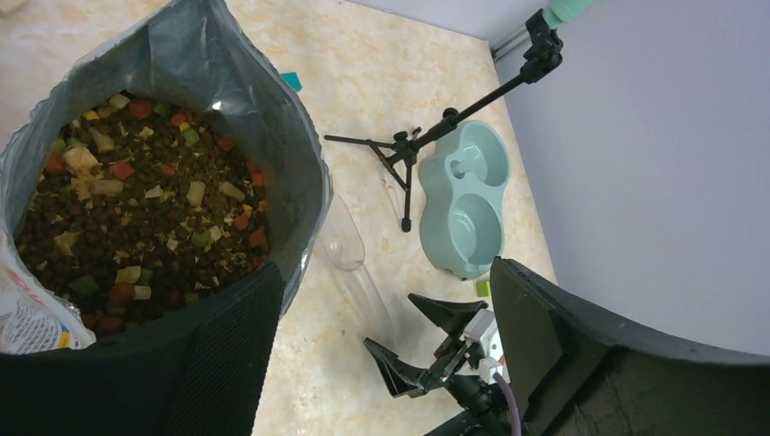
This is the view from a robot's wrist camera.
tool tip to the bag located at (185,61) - 19 centimetres
